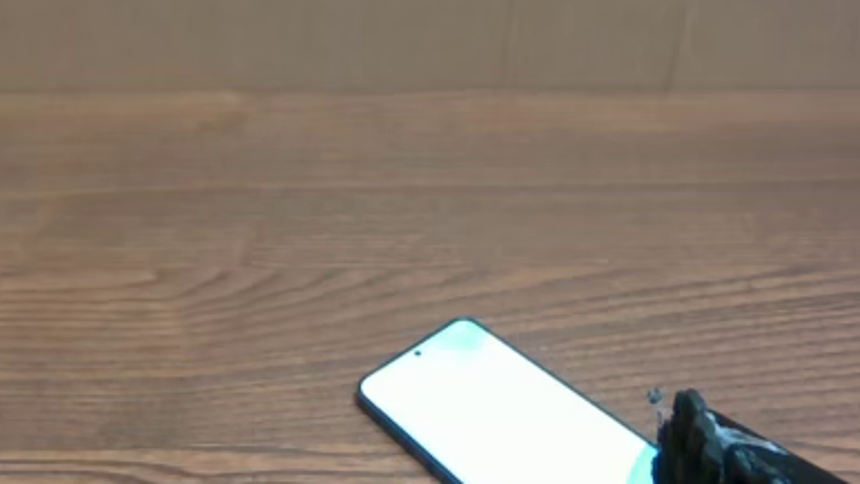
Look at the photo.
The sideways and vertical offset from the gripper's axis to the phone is 8.5 centimeters right and 15.3 centimeters down.
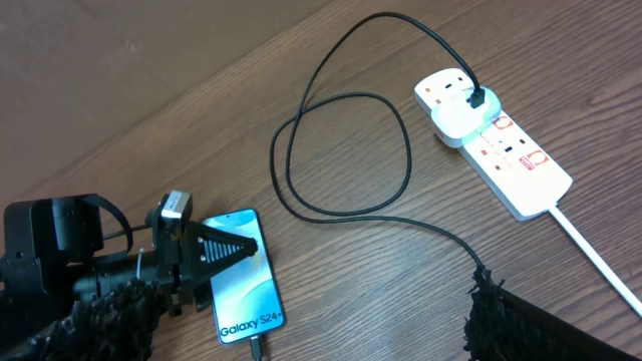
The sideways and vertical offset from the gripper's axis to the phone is 8.5 centimeters left and 22.8 centimeters down.
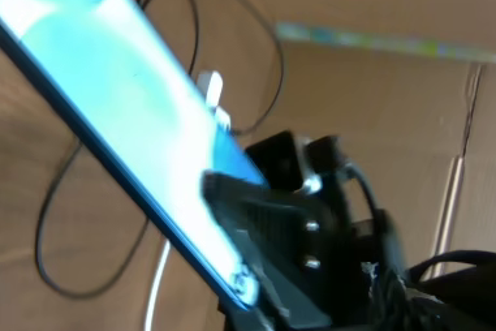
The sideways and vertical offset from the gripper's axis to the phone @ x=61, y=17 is 4.3 centimeters left and 4.6 centimeters up.
